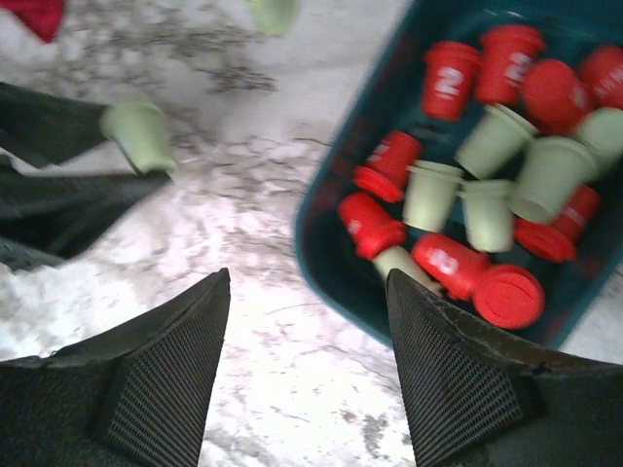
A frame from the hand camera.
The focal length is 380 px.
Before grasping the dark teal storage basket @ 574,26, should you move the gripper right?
yes
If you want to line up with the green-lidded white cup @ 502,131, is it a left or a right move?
right
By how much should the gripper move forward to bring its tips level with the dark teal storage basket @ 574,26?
18.0 centimetres
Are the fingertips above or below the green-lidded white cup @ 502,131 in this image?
below
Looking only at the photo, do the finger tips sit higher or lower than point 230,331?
higher
